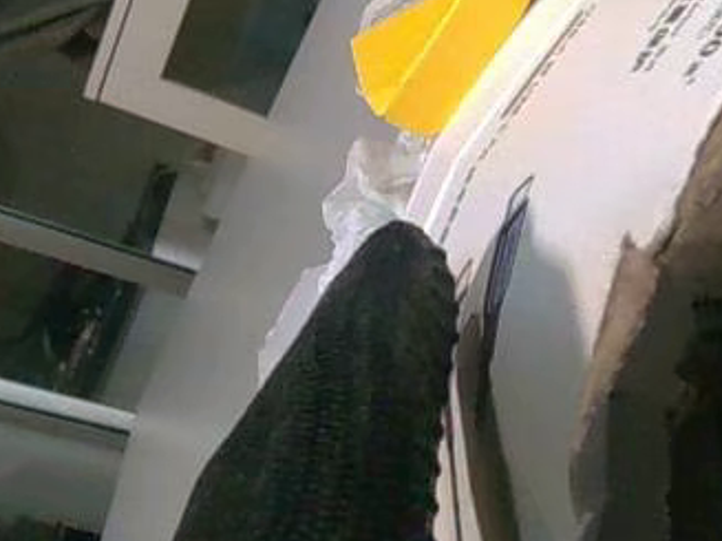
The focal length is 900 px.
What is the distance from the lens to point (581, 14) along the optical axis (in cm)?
13.5

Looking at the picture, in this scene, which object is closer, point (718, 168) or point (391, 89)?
point (718, 168)

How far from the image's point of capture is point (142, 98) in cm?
114.9

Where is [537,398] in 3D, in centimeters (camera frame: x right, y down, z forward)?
(1.6, 1.2, 8.2)

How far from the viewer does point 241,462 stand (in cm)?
7.1

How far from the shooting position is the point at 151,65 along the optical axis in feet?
3.68

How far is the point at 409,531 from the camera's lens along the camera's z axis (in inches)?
2.80

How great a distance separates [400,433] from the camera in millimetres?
73

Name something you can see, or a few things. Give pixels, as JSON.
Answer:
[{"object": "white card", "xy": [628, 107]}]

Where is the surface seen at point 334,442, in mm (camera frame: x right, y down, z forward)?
(-2, 13, 69)

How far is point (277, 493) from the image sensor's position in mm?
66

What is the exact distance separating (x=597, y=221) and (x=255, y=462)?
0.125ft

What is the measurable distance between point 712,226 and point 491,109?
0.291ft

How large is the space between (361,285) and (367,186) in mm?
155

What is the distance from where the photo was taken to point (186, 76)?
3.741 ft

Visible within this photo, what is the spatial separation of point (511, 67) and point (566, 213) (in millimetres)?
71

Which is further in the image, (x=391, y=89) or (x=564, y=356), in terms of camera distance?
(x=391, y=89)

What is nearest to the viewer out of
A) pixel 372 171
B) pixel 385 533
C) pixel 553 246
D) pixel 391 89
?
pixel 385 533
